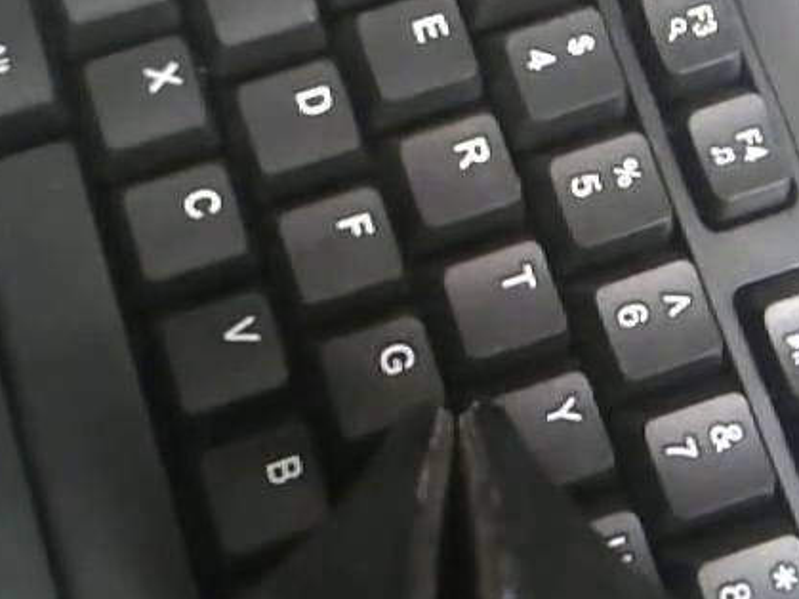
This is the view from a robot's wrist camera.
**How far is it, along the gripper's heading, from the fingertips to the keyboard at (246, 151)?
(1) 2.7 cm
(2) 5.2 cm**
(1)

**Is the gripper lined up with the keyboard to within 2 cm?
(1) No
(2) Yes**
(1)

